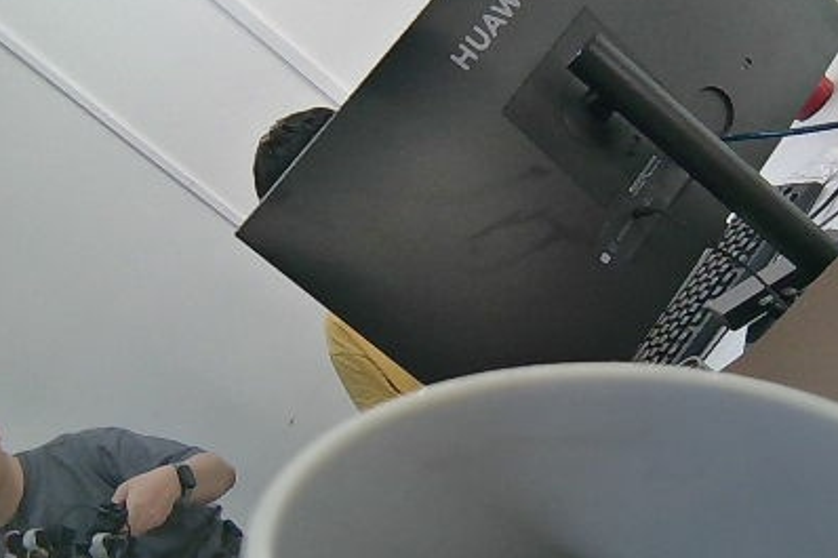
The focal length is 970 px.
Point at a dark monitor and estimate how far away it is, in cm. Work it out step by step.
Location: (479, 215)
Edge pixels: (427, 4), (708, 242)
Span in the image = sqrt((708 - 427)**2 + (242 - 4)**2) = 368 px
Physical span ~ 31.4 cm
Depth = focal length * physical span / span in the image = 970 * 31.4 / 368 = 82.8 cm
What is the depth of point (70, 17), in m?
2.434
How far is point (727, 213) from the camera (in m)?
0.869
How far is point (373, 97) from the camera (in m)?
0.762
